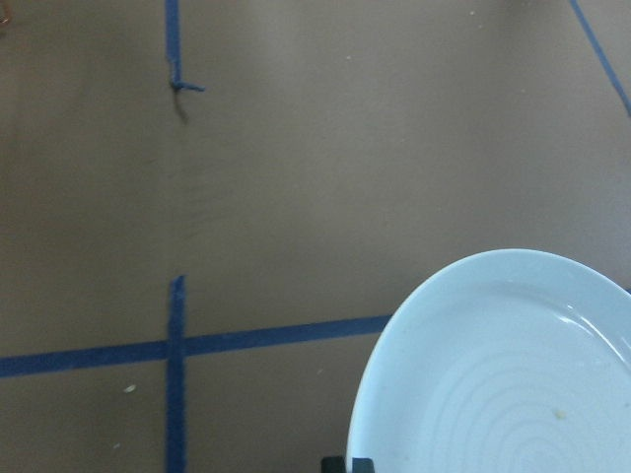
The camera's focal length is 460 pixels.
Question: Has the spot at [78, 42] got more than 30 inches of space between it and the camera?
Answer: No.

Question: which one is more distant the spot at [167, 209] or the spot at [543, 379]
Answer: The spot at [167, 209].

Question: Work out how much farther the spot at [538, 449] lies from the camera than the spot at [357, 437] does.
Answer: 1.3 inches.

